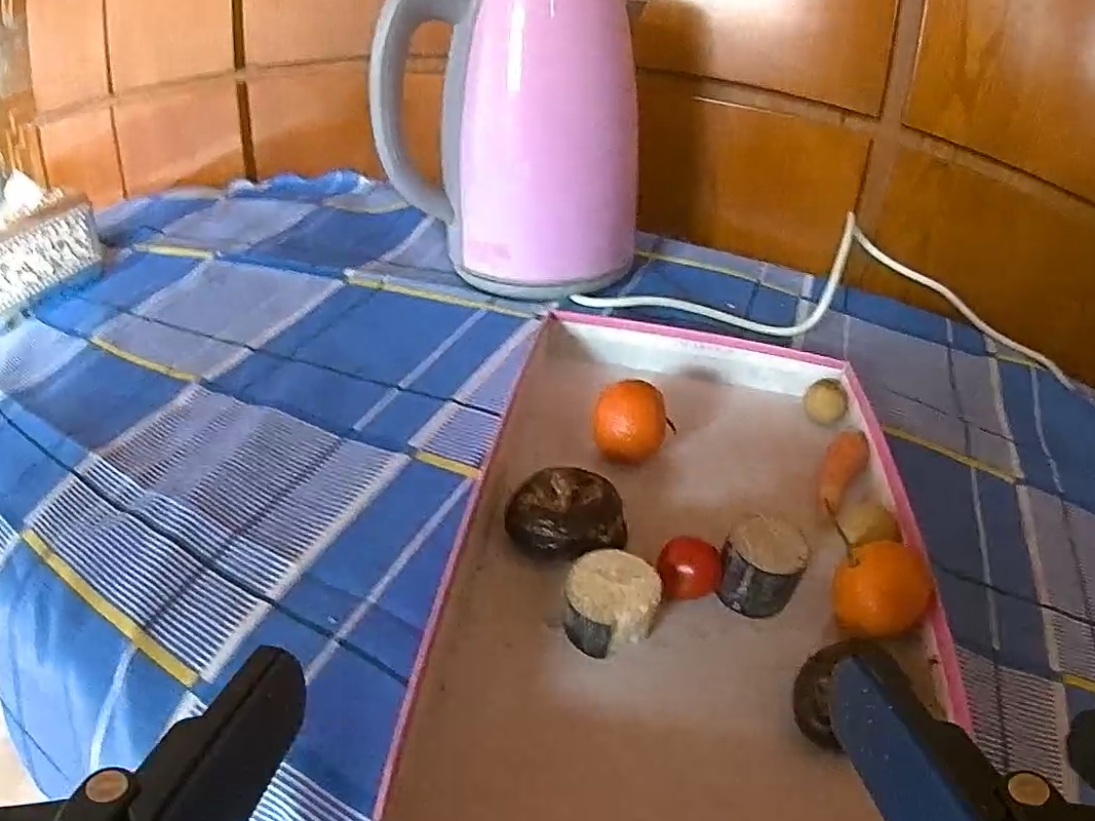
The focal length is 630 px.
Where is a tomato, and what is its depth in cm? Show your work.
Pixel: (687, 567)
Edge pixels: (656, 567), (720, 567)
Size in pixels = 720 − 656 = 64 px
Real size ≈ 2.5 cm
Distance from the camera = focal length × real size / size in pixels = 630 × 2.5 / 64 = 24.6 cm
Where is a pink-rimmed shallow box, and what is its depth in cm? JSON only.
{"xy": [659, 771], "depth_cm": 18.9}
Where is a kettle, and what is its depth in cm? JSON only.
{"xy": [539, 117], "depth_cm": 36.5}
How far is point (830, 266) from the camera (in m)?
0.528
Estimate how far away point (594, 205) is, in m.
0.413
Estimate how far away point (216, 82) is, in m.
0.650
